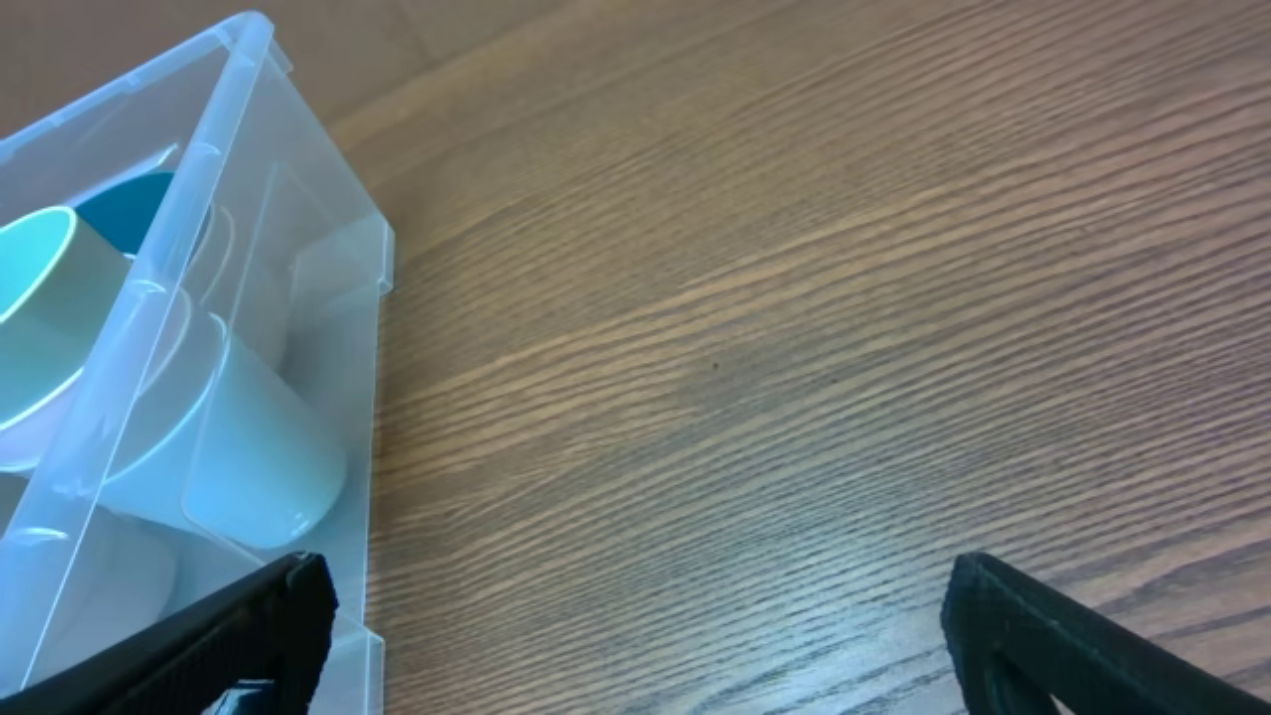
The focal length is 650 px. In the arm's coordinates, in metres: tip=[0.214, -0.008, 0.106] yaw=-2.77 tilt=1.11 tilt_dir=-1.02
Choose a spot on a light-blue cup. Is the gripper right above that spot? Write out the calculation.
Light-blue cup: at (64, 269)
Going straight down, the gripper lands at: (767, 714)
Offset right in the picture ≈ -0.164 m
Offset up in the picture ≈ 0.098 m
Picture right, in the arm's axes = (cos(yaw), sin(yaw)) = (cos(-2.77), sin(-2.77)) = (-0.932, -0.363)
Picture up, in the arm's axes = (-sin(yaw), cos(yaw)) = (0.363, -0.932)
Move = offset right × picture right + offset up × picture up = -0.164 × (-0.932, -0.363) + 0.098 × (0.363, -0.932) = (0.188, -0.032) m
Target = tip + move = (0.214, -0.008) + (0.188, -0.032) = (0.402, -0.040) m
Length of the move = √(0.188² + (-0.032)²) = 0.191 m
Lined up (within 0.02 m)? 0.191 ≥ 0.02, so no
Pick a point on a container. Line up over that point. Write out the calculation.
Container: at (134, 132)
Going straight down, the gripper lands at: (767, 714)
Offset right in the picture ≈ -0.306 m
Offset up in the picture ≈ 0.288 m
Picture right, in the arm's axes = (cos(yaw), sin(yaw)) = (cos(-2.77), sin(-2.77)) = (-0.932, -0.363)
Picture up, in the arm's axes = (-sin(yaw), cos(yaw)) = (0.363, -0.932)
Move = offset right × picture right + offset up × picture up = -0.306 × (-0.932, -0.363) + 0.288 × (0.363, -0.932) = (0.390, -0.157) m
Target = tip + move = (0.214, -0.008) + (0.390, -0.157) = (0.604, -0.165) m
Length of the move = √(0.390² + (-0.157)²) = 0.420 m
Lined up before the move (within 0.02 m)? 0.420 ≥ 0.02, so no
